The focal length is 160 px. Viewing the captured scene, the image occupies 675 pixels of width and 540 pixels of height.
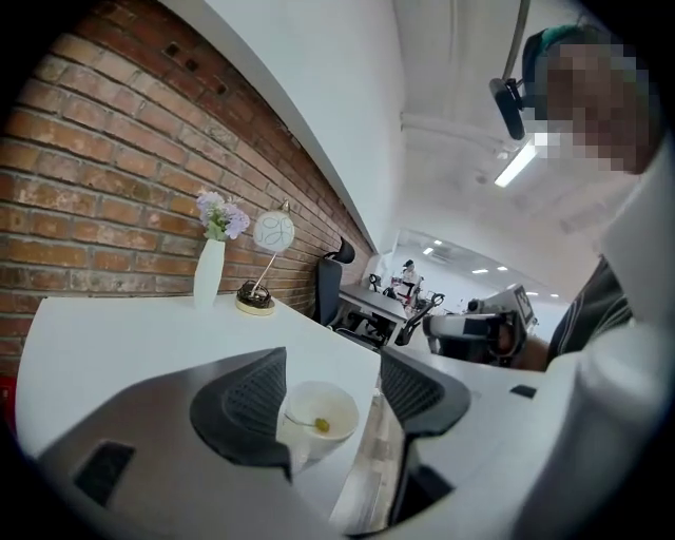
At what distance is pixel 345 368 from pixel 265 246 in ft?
1.42

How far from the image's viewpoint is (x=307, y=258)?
3.386ft

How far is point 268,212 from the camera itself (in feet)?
1.50

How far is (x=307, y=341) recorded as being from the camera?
0.49 m

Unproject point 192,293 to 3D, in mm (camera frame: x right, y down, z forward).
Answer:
(-487, 81, 424)

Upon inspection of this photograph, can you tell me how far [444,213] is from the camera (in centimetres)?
268.4

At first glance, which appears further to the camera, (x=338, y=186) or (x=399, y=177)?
(x=399, y=177)

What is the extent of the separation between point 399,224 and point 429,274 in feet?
7.35

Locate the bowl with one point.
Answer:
[317, 415]

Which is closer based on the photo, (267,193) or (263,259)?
(267,193)

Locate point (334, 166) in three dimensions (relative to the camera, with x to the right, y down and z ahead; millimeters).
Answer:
(-13, -493, 679)

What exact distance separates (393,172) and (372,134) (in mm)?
1126

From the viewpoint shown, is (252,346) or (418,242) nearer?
(252,346)

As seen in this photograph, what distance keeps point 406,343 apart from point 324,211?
1820mm

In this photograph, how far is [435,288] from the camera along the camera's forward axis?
4.25m

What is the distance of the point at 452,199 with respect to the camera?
2.60 metres

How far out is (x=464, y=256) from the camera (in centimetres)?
384.9

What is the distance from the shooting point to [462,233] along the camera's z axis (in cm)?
258.8
